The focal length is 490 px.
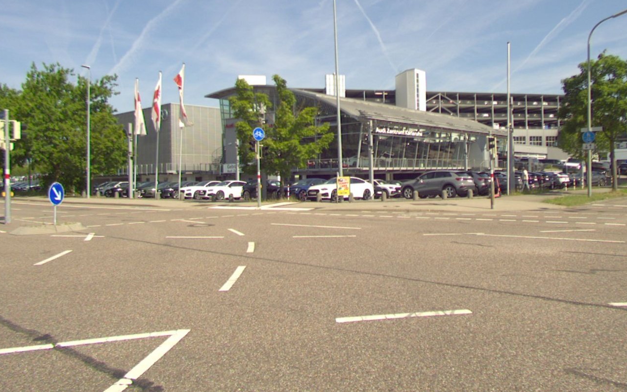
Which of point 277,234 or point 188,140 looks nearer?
point 277,234

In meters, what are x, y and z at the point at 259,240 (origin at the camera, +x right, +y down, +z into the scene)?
(-1.20, 0.96, 11.08)

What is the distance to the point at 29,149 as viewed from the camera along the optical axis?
46200 mm

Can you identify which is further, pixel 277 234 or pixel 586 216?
pixel 586 216

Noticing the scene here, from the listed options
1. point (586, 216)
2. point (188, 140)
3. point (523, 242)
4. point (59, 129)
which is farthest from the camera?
point (188, 140)

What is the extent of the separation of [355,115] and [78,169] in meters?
24.4

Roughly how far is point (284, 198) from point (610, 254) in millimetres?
19369

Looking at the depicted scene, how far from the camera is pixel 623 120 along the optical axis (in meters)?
28.4

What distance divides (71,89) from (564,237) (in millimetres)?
46874

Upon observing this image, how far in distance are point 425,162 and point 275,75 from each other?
97.1ft

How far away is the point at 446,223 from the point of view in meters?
14.4

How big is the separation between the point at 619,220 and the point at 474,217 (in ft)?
14.1

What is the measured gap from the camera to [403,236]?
11217 mm

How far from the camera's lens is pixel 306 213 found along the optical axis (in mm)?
20389

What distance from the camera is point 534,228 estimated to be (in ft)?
40.9

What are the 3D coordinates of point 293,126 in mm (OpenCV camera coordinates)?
(-1117, -3842, 27645)

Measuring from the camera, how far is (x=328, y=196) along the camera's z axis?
2681 cm

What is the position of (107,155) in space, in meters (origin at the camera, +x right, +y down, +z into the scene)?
(-19.00, -3.71, 45.97)

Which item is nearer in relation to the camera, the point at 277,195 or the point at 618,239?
the point at 618,239

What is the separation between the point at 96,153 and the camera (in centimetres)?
4295

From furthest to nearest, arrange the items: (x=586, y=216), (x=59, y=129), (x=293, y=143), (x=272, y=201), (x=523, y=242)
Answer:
(x=59, y=129) → (x=272, y=201) → (x=293, y=143) → (x=586, y=216) → (x=523, y=242)

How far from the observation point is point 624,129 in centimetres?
2870

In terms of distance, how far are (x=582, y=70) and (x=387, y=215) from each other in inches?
691
